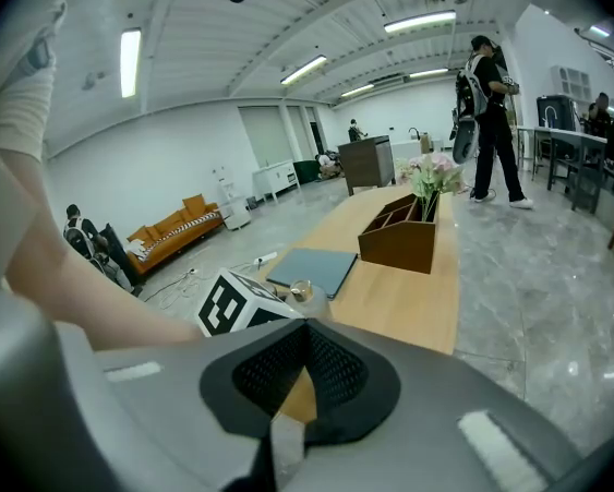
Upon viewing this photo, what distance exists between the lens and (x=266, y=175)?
3446 millimetres

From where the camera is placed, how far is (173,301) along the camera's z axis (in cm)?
128.2

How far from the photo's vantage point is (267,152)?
379.4cm

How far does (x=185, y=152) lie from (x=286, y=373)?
3814mm

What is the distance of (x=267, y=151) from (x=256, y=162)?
1.673 ft

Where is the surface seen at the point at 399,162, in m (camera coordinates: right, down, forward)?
(0.252, -0.226, 0.382)

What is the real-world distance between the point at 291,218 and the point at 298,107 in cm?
434.9

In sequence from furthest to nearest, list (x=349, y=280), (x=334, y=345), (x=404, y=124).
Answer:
(x=404, y=124)
(x=349, y=280)
(x=334, y=345)

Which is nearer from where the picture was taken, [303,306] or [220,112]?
[303,306]

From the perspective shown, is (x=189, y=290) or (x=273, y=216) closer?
(x=189, y=290)

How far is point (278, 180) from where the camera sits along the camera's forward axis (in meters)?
3.716

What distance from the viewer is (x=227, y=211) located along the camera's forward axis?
2.641 m

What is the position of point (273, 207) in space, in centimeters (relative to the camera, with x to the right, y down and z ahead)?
(-65.5, -73.8, 310.2)

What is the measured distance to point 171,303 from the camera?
4.130 feet

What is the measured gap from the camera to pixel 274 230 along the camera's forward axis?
6.705 ft

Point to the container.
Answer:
[298,288]

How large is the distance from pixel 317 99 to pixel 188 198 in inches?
184.97

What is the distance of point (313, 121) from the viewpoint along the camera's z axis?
4619 millimetres
